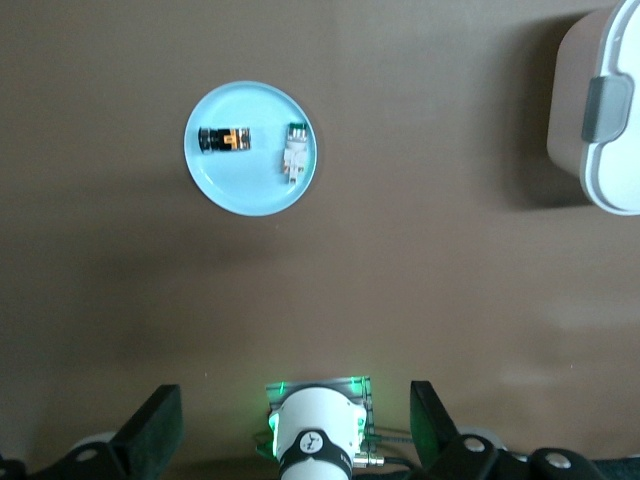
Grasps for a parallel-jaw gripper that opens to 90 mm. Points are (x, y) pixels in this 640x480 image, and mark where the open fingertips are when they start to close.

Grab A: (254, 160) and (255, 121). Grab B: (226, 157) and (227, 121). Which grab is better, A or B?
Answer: B

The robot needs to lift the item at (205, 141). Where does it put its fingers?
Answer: [[226, 119], [228, 159]]

